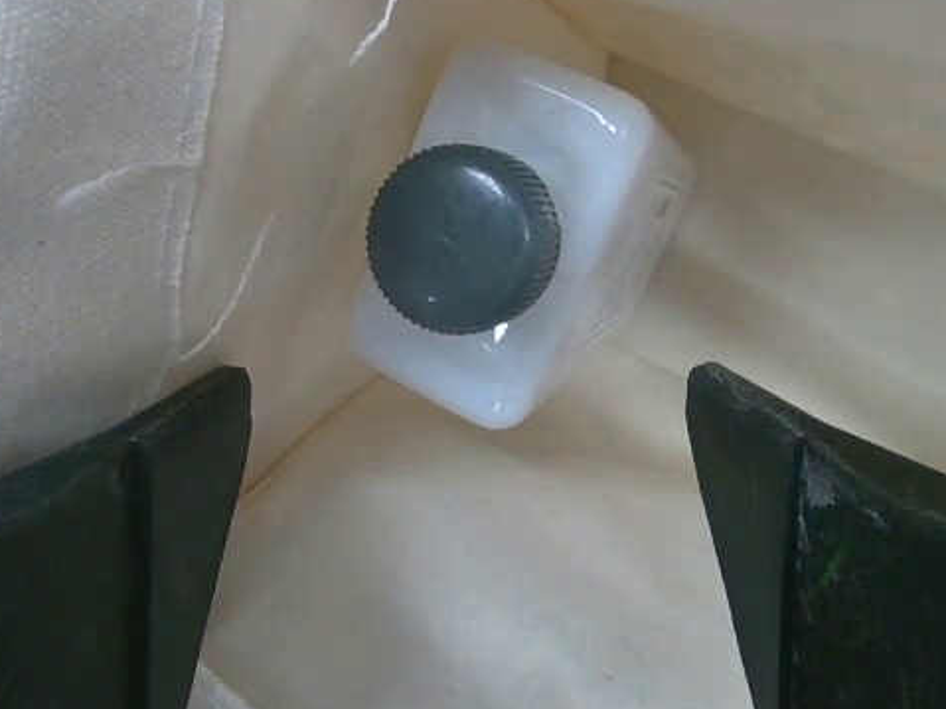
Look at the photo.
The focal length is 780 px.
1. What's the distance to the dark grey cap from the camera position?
Somewhere near 14.0 cm.
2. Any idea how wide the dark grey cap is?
Roughly 3.6 cm.
